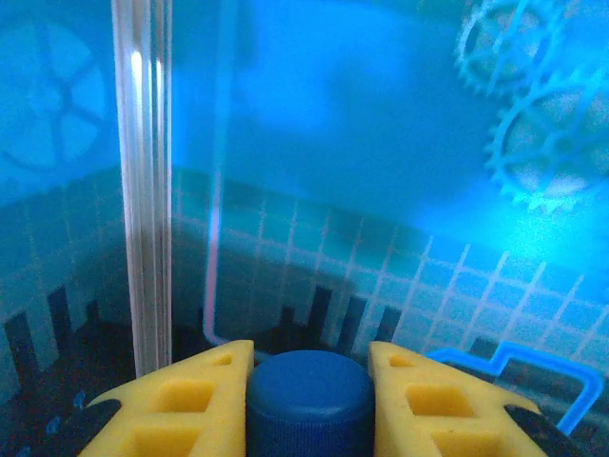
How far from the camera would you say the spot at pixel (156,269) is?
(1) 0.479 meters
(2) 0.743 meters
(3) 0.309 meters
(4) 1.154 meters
(1) 0.479 meters
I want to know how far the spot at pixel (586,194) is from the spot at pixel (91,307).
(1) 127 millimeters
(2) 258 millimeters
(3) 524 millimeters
(3) 524 millimeters
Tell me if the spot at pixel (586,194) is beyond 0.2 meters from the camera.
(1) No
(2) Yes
(2) Yes
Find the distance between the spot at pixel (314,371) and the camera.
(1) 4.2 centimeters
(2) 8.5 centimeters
(2) 8.5 centimeters
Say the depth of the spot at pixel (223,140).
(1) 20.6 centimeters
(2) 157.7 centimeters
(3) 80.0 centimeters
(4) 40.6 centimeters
(4) 40.6 centimeters
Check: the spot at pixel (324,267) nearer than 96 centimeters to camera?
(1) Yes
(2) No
(1) Yes
